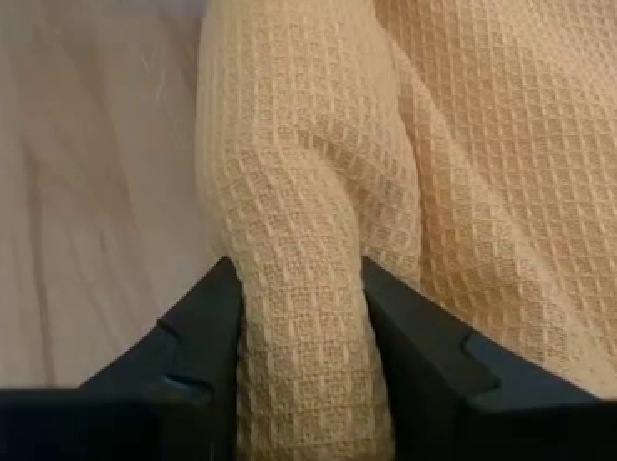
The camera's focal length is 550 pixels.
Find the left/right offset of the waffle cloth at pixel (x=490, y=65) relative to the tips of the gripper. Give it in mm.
right: 48
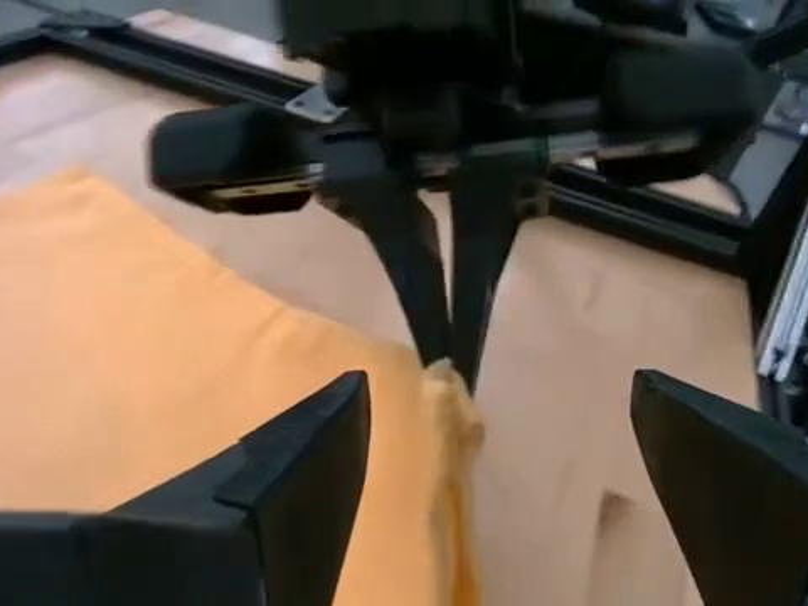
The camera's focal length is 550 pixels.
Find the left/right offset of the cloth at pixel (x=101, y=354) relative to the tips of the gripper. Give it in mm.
left: 212
